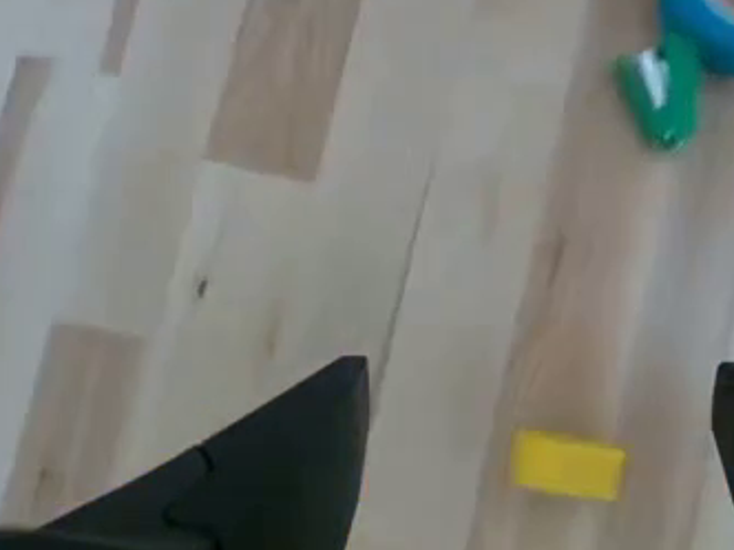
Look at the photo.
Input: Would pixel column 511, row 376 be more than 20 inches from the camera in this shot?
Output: no
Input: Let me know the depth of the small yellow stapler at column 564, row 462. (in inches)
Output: It's 9.4 inches away.
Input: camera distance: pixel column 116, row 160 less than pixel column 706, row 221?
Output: no
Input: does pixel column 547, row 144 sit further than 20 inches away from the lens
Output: no
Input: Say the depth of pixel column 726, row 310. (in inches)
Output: 9.7 inches.
